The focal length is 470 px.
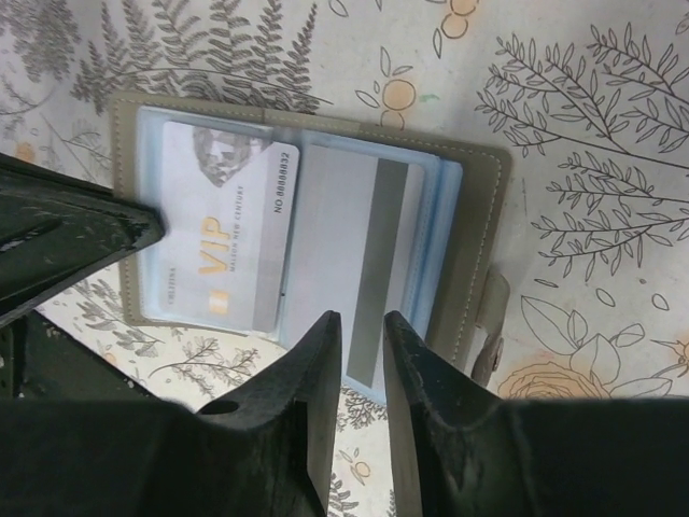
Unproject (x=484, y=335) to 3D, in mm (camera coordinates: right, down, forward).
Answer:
(52, 29, 171)

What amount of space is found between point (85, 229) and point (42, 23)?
0.151m

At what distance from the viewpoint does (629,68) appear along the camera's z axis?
0.134 meters

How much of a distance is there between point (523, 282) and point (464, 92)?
69 mm

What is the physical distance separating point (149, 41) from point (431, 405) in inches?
8.79

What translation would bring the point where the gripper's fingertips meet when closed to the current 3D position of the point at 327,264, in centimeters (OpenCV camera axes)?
(-1.2, -1.8, 3.4)

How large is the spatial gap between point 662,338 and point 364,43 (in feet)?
0.472

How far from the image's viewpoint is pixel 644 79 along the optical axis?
0.133 meters

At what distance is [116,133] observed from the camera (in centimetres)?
19.0

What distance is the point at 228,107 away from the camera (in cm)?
18.9

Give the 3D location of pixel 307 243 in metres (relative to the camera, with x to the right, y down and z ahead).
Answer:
(-0.015, -0.006, 0.187)

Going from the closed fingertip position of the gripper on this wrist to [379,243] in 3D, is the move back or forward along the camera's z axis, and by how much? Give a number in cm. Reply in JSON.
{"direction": "forward", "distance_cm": 1.9}

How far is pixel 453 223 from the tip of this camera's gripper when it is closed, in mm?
50

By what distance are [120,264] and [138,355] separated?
0.087m

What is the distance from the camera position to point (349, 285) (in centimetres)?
17.9

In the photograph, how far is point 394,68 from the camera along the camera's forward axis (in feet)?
0.553

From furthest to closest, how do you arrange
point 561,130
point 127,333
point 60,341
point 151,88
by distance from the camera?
point 60,341 → point 127,333 → point 151,88 → point 561,130

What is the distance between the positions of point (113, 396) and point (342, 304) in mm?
194

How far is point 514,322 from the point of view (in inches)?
6.49

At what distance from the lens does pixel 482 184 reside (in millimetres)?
161

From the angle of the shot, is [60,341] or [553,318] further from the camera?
[60,341]

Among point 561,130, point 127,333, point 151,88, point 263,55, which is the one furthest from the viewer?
point 127,333

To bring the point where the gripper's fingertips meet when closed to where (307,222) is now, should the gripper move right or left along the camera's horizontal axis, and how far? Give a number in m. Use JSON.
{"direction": "left", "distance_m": 0.020}

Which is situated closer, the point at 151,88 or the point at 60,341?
the point at 151,88

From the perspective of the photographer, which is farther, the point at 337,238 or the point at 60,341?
the point at 60,341

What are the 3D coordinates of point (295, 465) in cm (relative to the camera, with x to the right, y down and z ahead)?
(-0.7, 2.8, 6.3)

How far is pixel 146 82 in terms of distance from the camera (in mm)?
229
